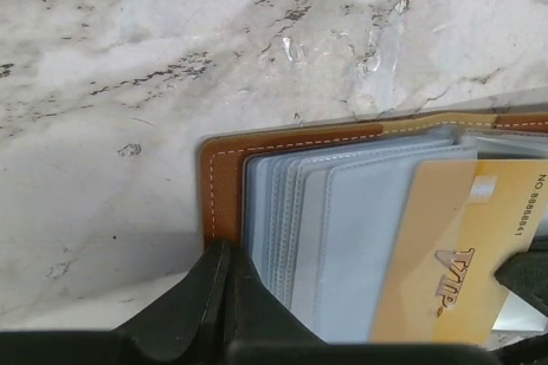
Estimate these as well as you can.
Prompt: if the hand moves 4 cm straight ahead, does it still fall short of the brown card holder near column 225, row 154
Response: nope

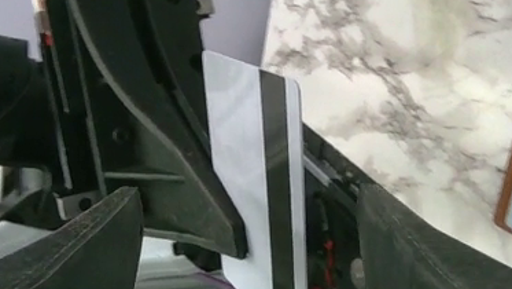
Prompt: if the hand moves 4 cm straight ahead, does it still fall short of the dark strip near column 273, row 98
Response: nope

